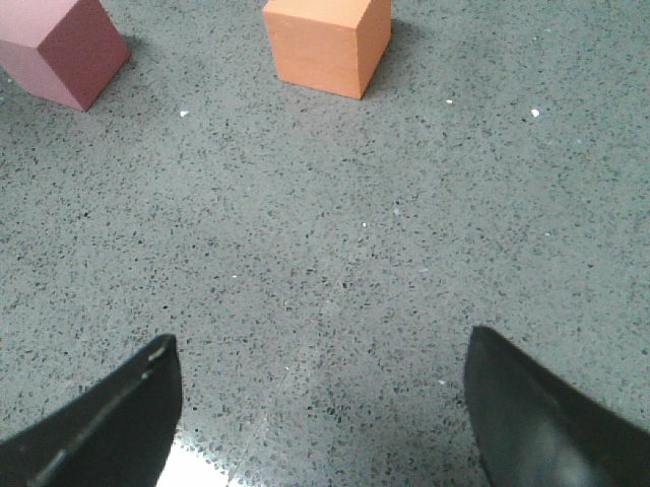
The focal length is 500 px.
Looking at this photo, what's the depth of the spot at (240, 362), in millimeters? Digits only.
268
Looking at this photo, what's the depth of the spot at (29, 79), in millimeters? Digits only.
352
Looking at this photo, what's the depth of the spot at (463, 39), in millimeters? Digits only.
355
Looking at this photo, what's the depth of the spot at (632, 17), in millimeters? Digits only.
346
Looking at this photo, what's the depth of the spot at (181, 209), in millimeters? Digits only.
316
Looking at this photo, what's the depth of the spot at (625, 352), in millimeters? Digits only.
249
